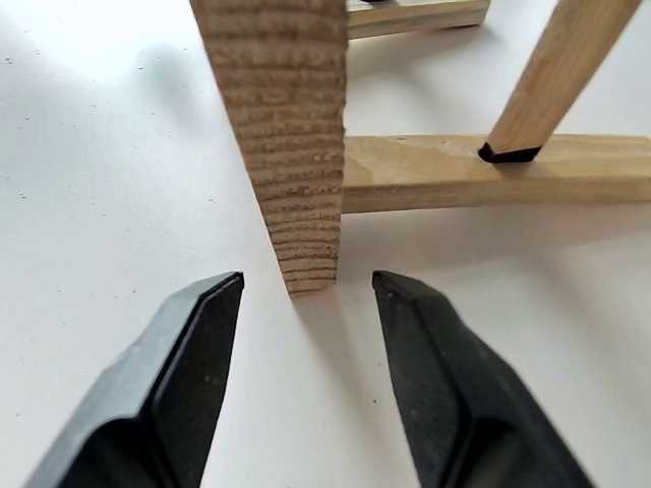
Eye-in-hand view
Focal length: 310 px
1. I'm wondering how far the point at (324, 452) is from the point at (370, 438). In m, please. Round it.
0.02 metres
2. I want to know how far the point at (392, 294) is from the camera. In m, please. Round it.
0.08 metres
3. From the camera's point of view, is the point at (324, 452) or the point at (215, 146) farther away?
The point at (215, 146)
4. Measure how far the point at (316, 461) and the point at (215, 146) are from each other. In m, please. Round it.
0.18 metres
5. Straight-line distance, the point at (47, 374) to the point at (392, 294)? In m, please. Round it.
0.15 metres
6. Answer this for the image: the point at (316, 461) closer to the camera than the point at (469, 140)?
Yes
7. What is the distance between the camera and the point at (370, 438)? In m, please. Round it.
0.12 metres
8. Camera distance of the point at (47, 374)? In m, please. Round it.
0.13 metres
